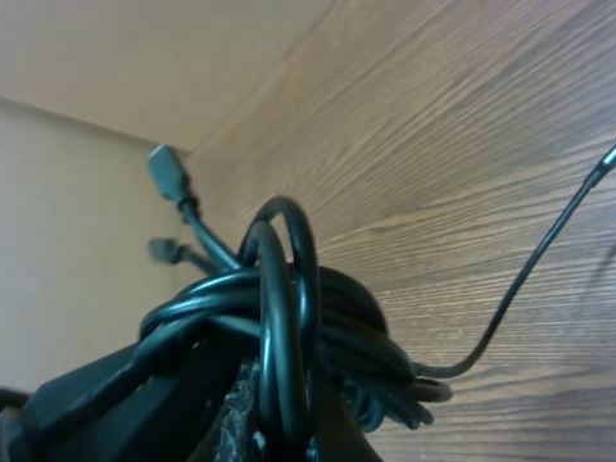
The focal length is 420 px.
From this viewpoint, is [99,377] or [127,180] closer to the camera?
[99,377]

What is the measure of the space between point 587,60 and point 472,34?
0.126m

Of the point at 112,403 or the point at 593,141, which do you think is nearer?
the point at 112,403

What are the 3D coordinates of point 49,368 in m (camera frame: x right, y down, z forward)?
(-0.533, 0.284, 0.841)

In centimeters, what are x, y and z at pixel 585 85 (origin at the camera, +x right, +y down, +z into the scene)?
(21.9, -11.5, 32.9)

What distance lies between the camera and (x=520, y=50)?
37.9 cm

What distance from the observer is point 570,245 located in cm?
32.1

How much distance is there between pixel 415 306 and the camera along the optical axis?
1.419 ft

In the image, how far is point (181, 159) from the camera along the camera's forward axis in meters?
1.120

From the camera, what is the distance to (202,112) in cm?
92.4

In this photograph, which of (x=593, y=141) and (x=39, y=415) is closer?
(x=39, y=415)

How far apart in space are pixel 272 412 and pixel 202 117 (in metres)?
0.954

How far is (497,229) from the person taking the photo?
37.1cm

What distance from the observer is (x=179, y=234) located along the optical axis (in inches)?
42.20

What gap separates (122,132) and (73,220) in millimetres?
243

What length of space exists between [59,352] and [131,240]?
28.6cm

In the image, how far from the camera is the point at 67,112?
92.7cm
